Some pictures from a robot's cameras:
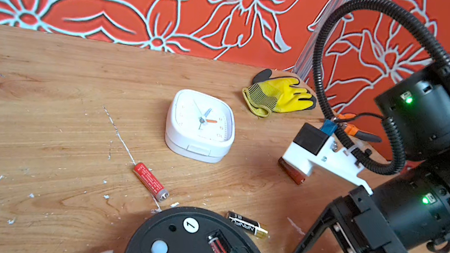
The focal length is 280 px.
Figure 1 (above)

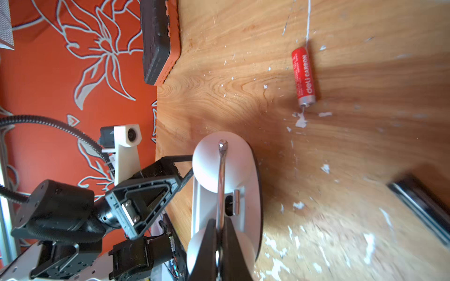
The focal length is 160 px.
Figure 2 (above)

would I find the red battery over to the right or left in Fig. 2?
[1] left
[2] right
[2]
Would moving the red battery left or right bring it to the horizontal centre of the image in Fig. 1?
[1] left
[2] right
[2]
